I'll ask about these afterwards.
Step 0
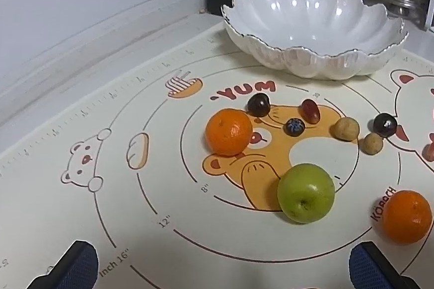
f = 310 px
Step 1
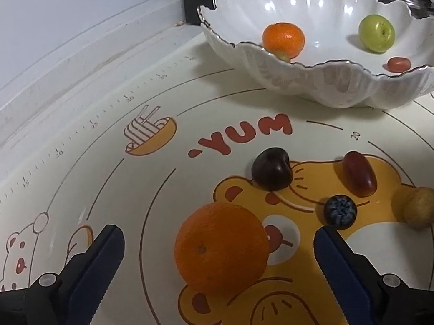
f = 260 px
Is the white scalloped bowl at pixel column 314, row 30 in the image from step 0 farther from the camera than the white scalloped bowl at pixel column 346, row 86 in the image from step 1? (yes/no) yes
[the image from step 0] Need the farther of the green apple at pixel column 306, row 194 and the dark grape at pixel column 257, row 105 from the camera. the dark grape
